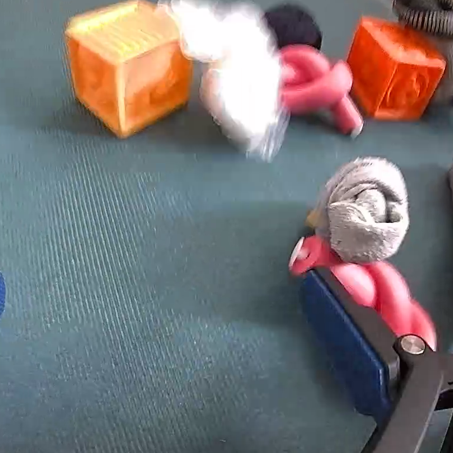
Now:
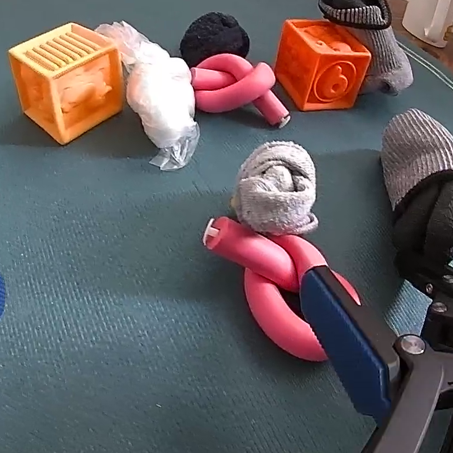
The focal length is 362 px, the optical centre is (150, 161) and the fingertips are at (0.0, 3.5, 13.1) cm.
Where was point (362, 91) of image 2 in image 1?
[431, 102]
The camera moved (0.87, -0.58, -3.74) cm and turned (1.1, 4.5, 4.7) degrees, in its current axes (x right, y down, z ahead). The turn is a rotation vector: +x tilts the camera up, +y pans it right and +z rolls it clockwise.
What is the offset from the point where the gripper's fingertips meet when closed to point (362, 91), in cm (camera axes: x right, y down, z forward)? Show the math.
Match in image 1: (431, 102)
Lens distortion: too large to triangulate
Estimated depth ≈ 24.9 cm
Right of the camera ≈ 16.9 cm
Down from the camera ≈ -5.6 cm
From the fingertips = (right, down, depth) - fingertips = (16.9, -5.6, 24.9) - (0.0, 3.5, 13.1) = (16.9, -9.1, 11.8) cm
Between the fingers? no
